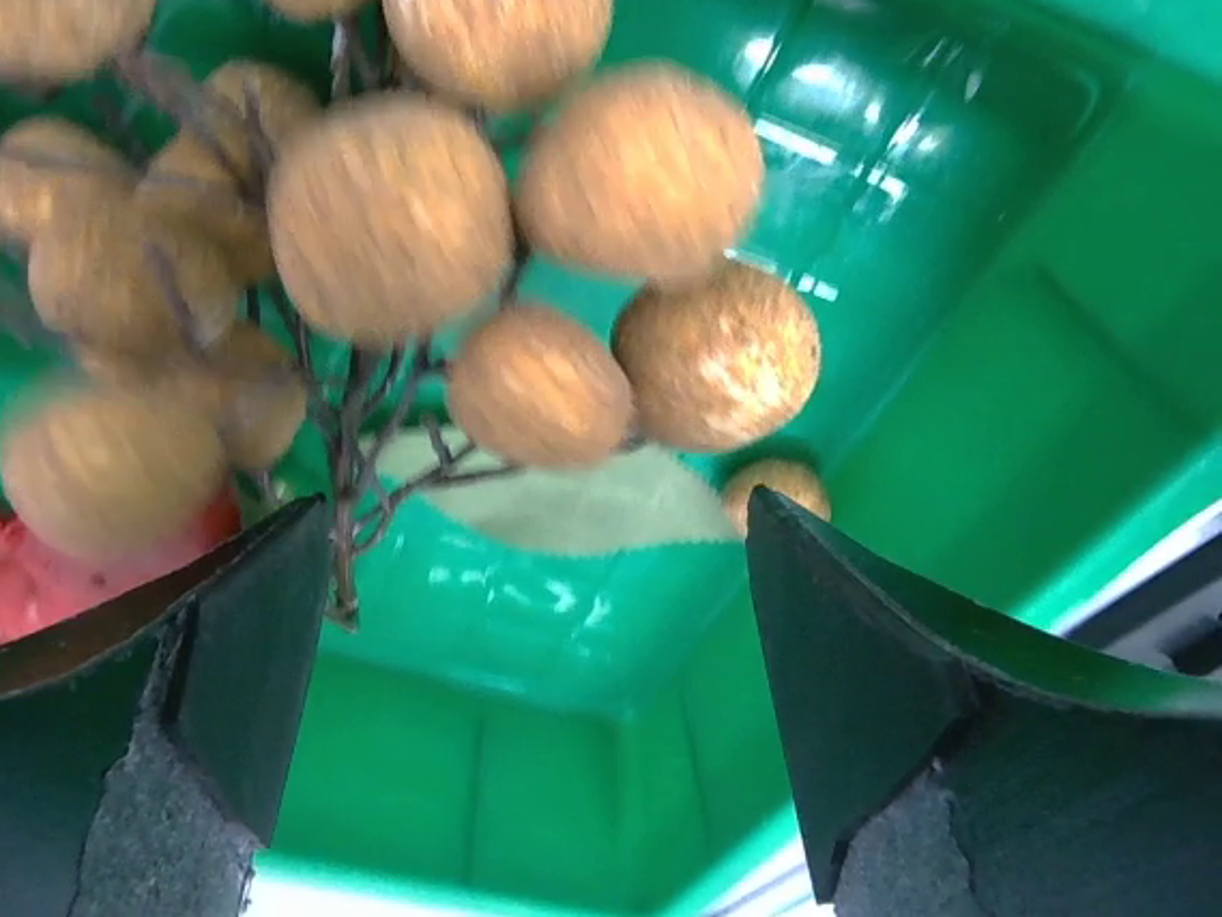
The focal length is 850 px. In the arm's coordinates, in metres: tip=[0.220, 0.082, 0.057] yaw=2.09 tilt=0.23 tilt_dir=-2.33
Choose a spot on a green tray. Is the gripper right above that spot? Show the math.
Green tray: at (976, 69)
Where the gripper would land: (553, 367)
Offset right in the image ≈ 0.073 m
Offset up in the image ≈ 0.063 m
Image right, in the arm's axes = (cos(yaw), sin(yaw)) = (cos(2.09), sin(2.09)) = (-0.496, 0.868)
Image up, in the arm's axes = (-sin(yaw), cos(yaw)) = (-0.868, -0.496)
Move = offset right * image right + offset up * image up = 0.073 * (-0.496, 0.868) + 0.063 * (-0.868, -0.496) = (-0.091, 0.032) m
New position = tip + move = (0.220, 0.082) + (-0.091, 0.032) = (0.129, 0.114) m
Distance to move = sqrt((-0.091)^2 + 0.032^2) = 0.096 m
Lined up (within 0.02 m)? 0.096 >= 0.02, so no
